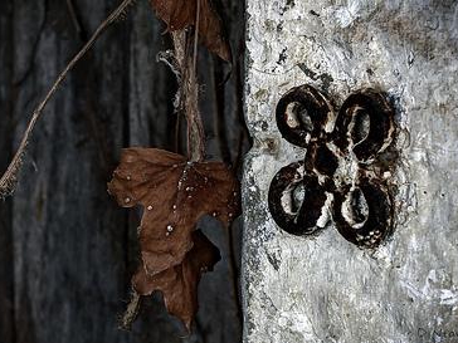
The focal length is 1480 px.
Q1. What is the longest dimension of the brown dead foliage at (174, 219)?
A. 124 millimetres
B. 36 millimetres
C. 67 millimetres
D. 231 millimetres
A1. A

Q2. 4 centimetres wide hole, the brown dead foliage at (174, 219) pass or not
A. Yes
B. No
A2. B

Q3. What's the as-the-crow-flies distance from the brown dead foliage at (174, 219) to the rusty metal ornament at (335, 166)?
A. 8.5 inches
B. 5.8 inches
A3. B

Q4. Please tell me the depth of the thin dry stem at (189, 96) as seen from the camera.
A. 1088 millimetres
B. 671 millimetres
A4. A

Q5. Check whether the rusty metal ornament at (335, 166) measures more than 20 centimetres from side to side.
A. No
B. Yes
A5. A

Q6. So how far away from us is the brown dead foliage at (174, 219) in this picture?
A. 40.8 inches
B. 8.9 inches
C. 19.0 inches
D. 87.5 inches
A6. A

